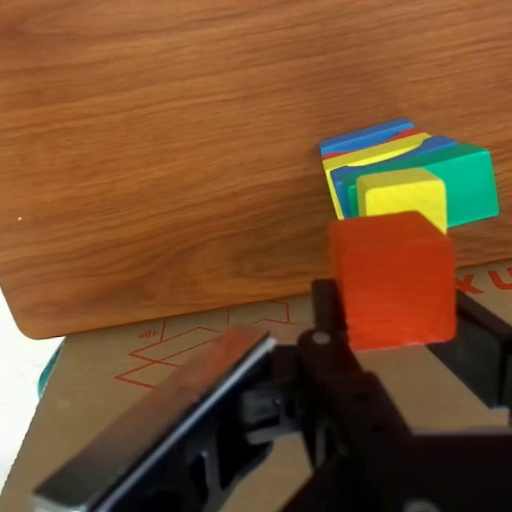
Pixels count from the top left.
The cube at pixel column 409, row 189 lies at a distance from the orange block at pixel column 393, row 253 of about 66 mm.
